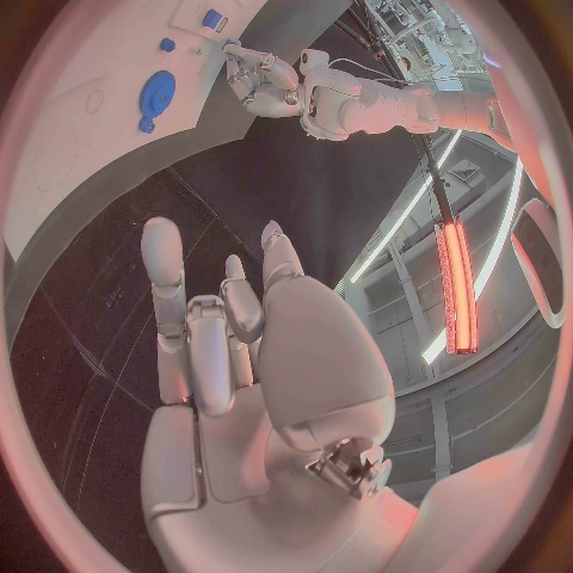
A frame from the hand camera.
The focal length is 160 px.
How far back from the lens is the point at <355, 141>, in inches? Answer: 32.8 inches
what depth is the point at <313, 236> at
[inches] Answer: 44.5 inches
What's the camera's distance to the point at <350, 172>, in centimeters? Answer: 93.6 centimeters
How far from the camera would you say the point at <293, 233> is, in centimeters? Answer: 108.1 centimeters
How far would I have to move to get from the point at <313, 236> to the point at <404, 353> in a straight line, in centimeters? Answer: 221.6 centimeters
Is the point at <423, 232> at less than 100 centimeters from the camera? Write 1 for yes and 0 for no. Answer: 0
